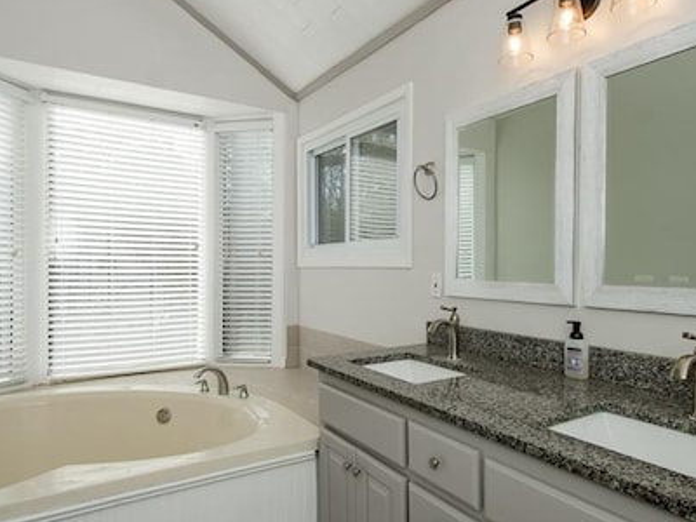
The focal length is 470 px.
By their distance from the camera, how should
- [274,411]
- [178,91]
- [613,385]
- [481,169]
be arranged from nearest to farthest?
[613,385] < [481,169] < [274,411] < [178,91]

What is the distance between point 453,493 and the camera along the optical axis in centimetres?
119

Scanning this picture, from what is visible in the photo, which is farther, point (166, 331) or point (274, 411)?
point (166, 331)

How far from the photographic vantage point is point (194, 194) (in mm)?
3390

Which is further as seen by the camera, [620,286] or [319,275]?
[319,275]

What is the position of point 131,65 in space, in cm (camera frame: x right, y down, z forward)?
(-120, -111, 285)

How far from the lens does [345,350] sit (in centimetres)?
279

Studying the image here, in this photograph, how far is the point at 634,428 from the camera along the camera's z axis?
1.12m

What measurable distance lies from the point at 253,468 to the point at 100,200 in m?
2.09

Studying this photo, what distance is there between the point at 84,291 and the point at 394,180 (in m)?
2.05

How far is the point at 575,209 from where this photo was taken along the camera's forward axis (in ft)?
4.84

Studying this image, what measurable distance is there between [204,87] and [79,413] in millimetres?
1972

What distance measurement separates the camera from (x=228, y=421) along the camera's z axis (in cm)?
246

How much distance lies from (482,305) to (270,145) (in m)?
2.13

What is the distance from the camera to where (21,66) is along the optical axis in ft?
8.75

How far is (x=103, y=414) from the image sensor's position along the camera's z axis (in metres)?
2.64

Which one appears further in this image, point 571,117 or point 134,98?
point 134,98

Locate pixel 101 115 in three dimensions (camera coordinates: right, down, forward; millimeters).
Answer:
(-1503, -902, 3141)

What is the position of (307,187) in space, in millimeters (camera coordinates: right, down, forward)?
(-255, -498, 3241)

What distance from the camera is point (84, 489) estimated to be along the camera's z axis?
5.31ft

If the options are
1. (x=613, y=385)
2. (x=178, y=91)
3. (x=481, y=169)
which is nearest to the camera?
(x=613, y=385)

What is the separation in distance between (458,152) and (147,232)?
7.23 ft

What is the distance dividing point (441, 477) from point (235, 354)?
95.0 inches
